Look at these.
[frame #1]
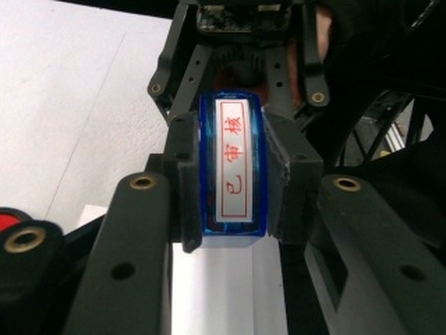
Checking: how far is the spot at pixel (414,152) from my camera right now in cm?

37.7 cm

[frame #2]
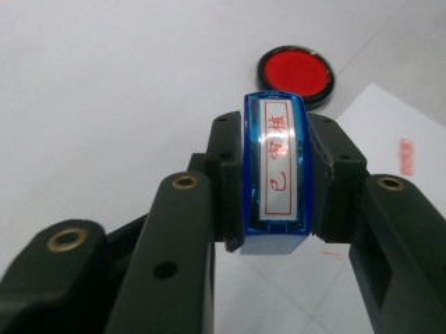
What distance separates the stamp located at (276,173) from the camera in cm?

9.9 cm

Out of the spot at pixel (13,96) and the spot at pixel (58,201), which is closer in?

the spot at pixel (58,201)

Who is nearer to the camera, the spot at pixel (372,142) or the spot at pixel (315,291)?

the spot at pixel (315,291)

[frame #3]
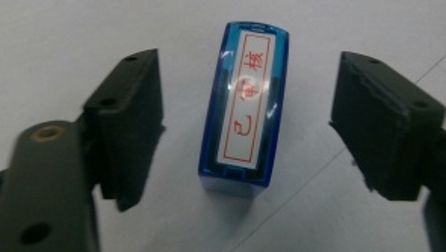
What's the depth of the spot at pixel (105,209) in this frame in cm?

13.3 cm

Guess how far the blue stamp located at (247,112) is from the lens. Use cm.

10.9 cm

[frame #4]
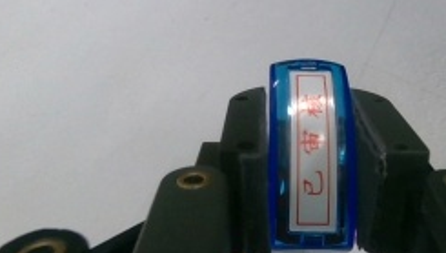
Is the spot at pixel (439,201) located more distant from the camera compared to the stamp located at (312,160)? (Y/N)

N

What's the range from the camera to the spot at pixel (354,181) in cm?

9.7 cm

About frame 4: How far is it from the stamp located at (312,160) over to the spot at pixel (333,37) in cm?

21.6 cm

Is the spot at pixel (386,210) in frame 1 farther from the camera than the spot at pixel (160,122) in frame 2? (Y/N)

N

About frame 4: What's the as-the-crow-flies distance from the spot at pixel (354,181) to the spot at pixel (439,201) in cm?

3.0 cm

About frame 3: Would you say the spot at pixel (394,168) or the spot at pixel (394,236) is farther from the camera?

the spot at pixel (394,236)

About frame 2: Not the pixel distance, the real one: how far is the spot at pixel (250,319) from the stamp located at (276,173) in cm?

11.7 cm

